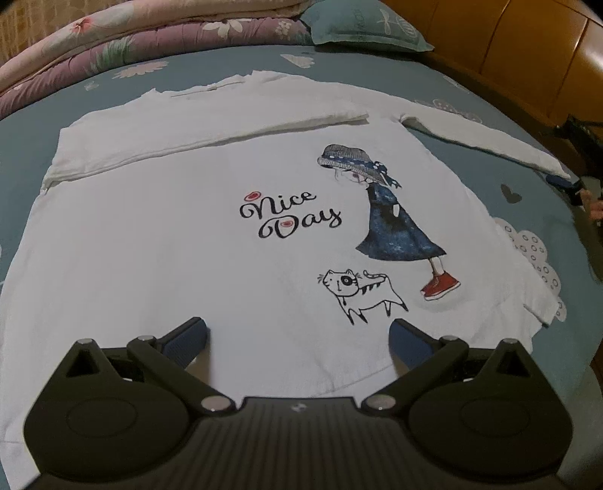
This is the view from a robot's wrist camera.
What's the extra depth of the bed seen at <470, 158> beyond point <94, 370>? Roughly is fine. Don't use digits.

Ten inches.

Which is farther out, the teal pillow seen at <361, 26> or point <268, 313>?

The teal pillow seen at <361, 26>.

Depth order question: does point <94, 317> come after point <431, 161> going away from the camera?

Nope.

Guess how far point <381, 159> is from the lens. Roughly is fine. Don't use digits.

Eleven inches.

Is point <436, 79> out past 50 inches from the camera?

Nope.

